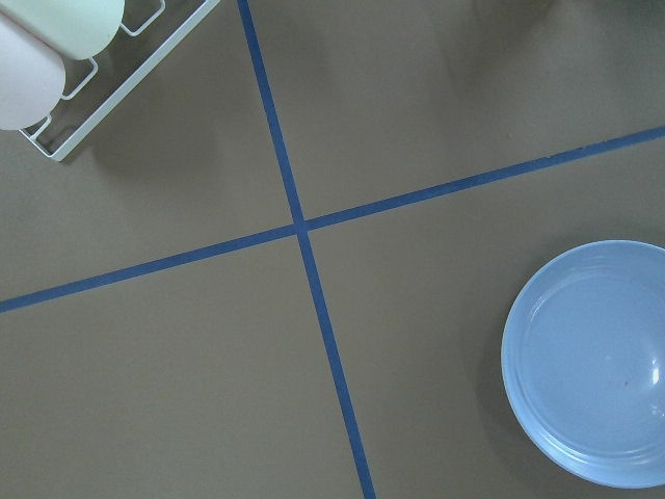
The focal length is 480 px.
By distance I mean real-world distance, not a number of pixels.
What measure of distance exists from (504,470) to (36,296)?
0.439 m

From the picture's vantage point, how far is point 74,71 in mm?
453

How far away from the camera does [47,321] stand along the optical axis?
43.3 cm

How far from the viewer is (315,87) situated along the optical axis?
0.450 metres

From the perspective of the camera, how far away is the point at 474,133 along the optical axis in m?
0.442

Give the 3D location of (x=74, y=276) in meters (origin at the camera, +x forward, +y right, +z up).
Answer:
(0.437, -0.234, -0.021)

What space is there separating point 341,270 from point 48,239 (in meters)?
0.269

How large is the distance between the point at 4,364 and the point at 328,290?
0.975ft

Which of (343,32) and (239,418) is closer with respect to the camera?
(239,418)

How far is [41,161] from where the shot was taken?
449 mm

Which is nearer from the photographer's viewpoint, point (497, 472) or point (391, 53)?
point (497, 472)

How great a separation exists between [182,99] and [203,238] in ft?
0.438

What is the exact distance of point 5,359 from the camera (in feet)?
1.412

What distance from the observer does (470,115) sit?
44.3cm

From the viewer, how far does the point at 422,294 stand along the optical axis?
42.8cm

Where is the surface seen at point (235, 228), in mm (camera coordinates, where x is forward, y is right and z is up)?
(438, -88, 22)

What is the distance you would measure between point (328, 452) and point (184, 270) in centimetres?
20.4

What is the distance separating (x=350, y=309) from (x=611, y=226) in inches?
9.60

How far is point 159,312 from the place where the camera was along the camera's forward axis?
1.417ft

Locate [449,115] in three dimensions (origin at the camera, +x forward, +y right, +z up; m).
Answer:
(0.444, 0.107, 0.125)

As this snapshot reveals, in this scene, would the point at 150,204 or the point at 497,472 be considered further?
the point at 150,204
